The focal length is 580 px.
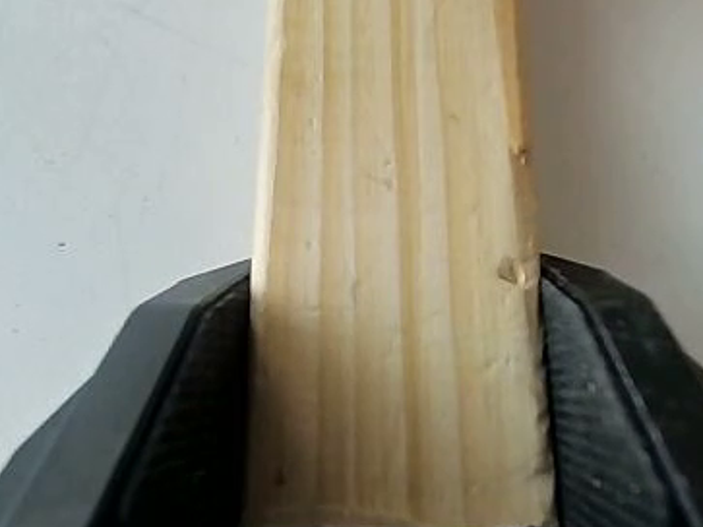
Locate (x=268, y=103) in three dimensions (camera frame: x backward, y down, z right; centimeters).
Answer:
(-9.1, -2.5, -1.3)

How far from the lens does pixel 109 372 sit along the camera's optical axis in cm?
6.4

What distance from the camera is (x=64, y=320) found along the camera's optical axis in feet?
0.345

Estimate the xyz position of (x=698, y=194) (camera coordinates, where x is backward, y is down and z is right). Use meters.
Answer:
(-0.105, -0.013, 0.064)

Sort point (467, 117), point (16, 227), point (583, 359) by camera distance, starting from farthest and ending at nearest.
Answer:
1. point (16, 227)
2. point (467, 117)
3. point (583, 359)

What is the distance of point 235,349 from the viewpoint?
0.077 m

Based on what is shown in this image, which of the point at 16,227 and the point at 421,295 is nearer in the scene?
the point at 421,295

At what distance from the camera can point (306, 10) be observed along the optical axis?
9.3 cm

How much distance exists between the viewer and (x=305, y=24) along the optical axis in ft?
0.303

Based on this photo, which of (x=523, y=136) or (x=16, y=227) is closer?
(x=523, y=136)

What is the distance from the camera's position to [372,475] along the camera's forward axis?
0.246ft

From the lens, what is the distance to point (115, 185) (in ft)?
0.361

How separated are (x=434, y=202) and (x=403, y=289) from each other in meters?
0.014

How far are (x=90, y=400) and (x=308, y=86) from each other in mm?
54

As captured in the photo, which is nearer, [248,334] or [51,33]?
[248,334]

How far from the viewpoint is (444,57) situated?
0.090m

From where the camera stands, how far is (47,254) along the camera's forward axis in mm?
108

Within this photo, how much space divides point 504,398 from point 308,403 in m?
0.025

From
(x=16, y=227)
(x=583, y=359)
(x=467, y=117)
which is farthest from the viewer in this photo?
(x=16, y=227)

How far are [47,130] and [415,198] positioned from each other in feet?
0.243

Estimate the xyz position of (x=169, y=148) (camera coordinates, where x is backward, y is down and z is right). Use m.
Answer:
(-0.111, -0.022, -0.034)

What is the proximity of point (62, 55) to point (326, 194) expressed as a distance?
0.068 metres
